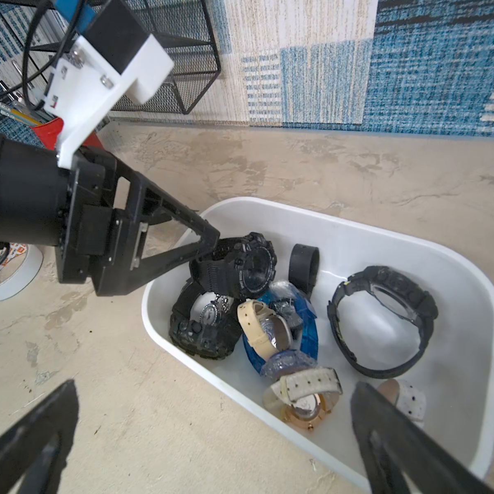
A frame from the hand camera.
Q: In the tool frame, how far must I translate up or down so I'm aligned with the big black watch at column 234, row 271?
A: 1.3 in down
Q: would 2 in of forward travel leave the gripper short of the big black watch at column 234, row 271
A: yes
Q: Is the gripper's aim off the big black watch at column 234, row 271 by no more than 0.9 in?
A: no
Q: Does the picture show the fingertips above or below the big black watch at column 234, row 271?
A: below
